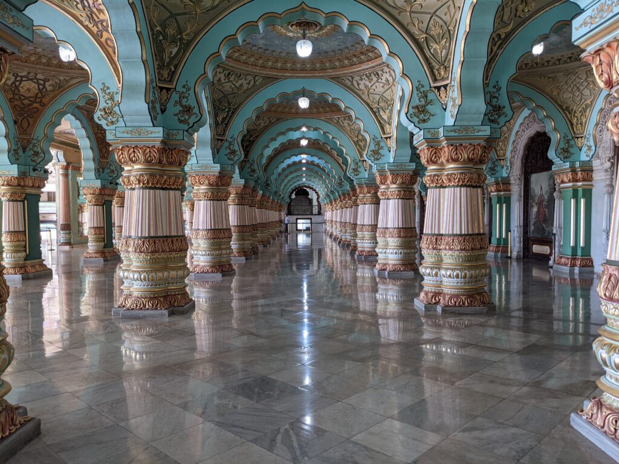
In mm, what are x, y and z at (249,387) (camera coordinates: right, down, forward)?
(-531, 1375, 3865)

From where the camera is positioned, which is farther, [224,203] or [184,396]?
[224,203]

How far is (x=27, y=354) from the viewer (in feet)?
16.1

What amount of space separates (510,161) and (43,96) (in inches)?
586

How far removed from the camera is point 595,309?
7.05 metres

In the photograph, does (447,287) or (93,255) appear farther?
(93,255)

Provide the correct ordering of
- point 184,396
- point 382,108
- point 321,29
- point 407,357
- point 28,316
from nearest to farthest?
point 184,396 < point 407,357 < point 28,316 < point 321,29 < point 382,108

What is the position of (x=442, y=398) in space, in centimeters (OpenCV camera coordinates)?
(109, 137, 359)

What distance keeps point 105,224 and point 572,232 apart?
15.5 meters

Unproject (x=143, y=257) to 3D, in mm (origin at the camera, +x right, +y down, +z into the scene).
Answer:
(-2581, 390, 6805)

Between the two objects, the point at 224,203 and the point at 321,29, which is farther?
the point at 224,203

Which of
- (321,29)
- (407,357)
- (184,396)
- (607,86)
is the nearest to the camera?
(607,86)

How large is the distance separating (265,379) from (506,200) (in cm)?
1460

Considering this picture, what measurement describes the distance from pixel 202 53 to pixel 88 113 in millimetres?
9344

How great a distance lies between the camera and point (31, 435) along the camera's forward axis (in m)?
2.97

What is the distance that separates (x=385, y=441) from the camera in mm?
2900

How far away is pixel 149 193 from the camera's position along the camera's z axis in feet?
22.4

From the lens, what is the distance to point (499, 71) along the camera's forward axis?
6711 mm

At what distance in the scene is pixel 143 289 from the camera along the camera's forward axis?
6.82 m

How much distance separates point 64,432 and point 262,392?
4.86ft

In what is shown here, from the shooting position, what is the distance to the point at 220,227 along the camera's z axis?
11422 millimetres

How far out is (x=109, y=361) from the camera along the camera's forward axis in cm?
462

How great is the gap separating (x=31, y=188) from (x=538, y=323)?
12.4 meters
